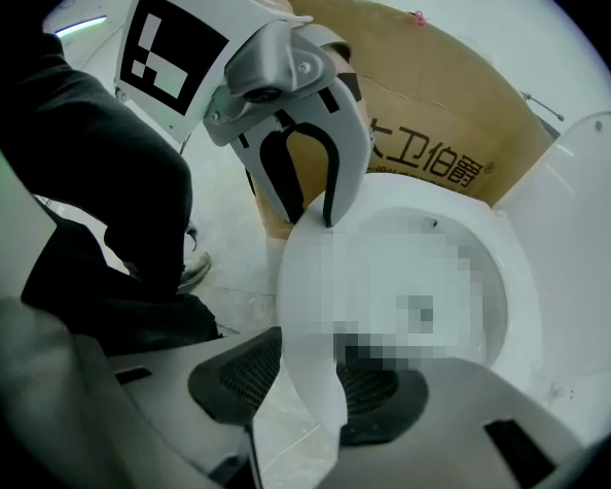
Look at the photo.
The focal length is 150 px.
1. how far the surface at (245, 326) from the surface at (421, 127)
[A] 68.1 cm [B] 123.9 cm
A
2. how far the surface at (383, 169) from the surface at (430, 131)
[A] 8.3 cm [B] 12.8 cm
B
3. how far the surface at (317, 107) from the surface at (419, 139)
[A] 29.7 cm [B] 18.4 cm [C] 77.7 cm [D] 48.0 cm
A
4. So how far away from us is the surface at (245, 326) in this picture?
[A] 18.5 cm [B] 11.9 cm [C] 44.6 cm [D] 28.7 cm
C
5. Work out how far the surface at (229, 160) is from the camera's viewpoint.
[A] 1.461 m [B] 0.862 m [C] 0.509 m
B
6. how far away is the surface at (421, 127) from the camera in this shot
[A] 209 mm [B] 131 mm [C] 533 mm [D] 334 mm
A
